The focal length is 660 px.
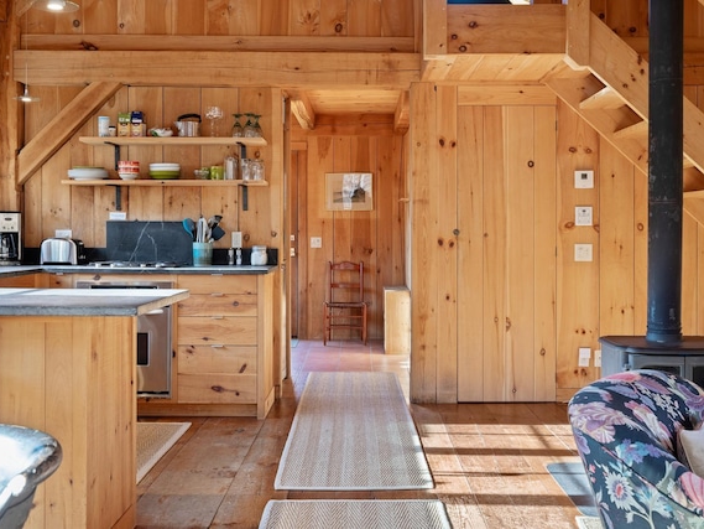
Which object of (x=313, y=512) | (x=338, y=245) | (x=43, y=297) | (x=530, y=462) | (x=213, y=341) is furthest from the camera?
(x=338, y=245)

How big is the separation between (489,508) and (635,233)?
8.41 feet

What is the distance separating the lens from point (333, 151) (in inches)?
297

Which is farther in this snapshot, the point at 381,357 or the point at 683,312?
the point at 381,357

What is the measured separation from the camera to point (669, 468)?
1298 mm

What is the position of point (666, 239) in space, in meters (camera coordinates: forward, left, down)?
(2.89, -1.39, -0.11)

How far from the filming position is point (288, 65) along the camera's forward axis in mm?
4580

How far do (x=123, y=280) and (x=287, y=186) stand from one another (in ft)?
5.10

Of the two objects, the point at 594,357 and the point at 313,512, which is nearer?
the point at 313,512

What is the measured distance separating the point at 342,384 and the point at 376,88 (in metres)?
2.22

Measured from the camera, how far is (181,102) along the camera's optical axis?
4660 mm

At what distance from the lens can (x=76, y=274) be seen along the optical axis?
13.7ft

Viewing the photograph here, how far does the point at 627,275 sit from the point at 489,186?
1129 mm

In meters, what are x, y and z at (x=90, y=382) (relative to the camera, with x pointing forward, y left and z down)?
(2.11, 0.83, 0.38)

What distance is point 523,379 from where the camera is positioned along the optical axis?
455cm

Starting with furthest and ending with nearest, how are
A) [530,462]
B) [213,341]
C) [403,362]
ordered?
[403,362], [213,341], [530,462]

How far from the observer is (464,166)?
453 cm

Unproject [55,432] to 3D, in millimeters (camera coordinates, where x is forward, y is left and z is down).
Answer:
(2102, 943, 535)

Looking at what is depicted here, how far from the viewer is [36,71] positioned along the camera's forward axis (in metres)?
4.60

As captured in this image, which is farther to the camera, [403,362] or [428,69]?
[403,362]

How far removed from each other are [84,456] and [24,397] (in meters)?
0.28

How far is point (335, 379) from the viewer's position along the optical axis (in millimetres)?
5256

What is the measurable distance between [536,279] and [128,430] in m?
2.99
